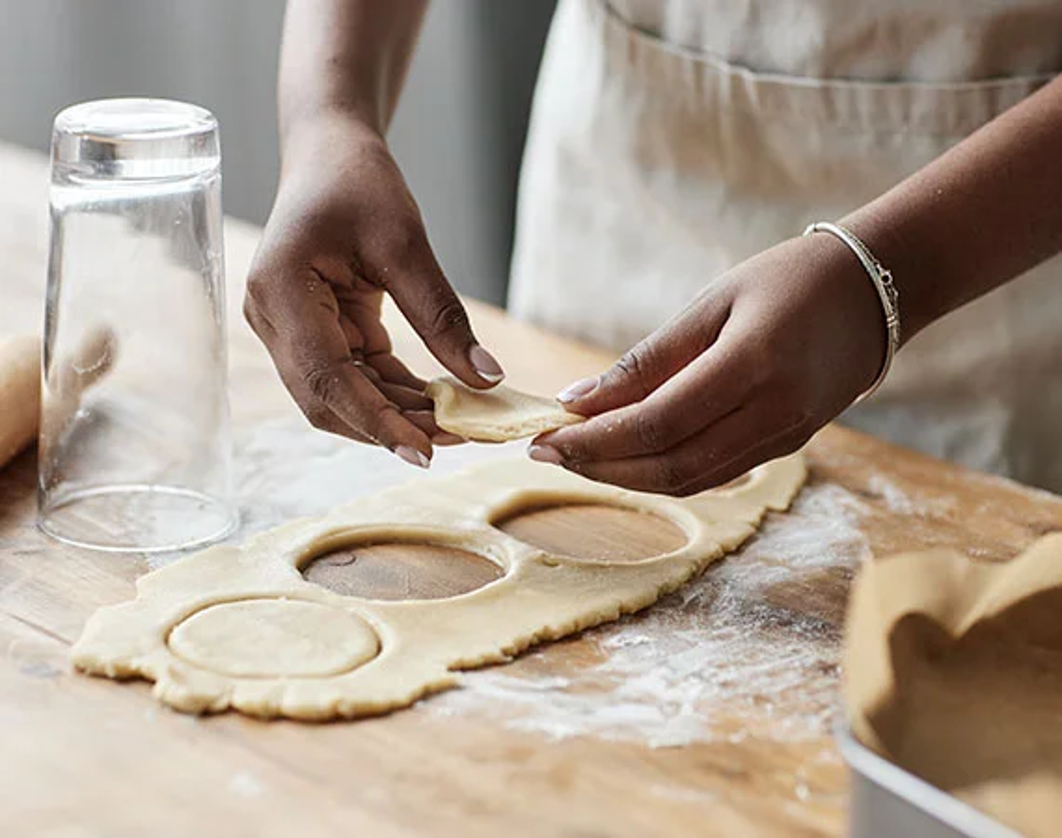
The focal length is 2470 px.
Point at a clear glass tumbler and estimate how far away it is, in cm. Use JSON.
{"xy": [136, 330], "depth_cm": 81.5}
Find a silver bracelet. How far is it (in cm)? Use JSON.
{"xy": [882, 293], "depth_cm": 77.1}
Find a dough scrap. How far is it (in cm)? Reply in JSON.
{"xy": [412, 639], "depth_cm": 73.6}
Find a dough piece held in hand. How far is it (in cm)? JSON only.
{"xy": [494, 412], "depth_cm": 79.5}
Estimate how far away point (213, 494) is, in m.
0.830
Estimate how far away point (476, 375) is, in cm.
80.5
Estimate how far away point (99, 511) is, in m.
0.815
